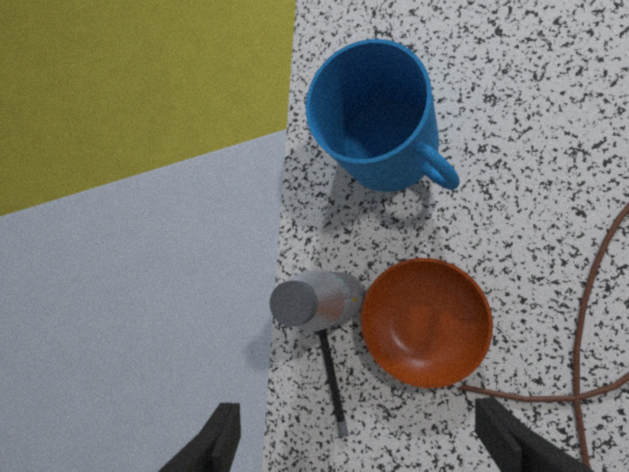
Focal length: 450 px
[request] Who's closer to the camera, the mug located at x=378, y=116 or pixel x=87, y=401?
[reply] The mug located at x=378, y=116 sits closer.
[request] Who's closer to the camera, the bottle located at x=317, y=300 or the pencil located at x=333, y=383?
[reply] The bottle sits closer.
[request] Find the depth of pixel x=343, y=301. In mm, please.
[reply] Roughly 336 millimeters.
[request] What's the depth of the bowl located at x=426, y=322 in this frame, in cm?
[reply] 39.0 centimeters from the camera.
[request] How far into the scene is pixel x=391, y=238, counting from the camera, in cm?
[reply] It's roughly 41.1 centimeters from the lens.
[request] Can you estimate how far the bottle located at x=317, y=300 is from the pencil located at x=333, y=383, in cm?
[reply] Estimated: 14.2 centimeters.
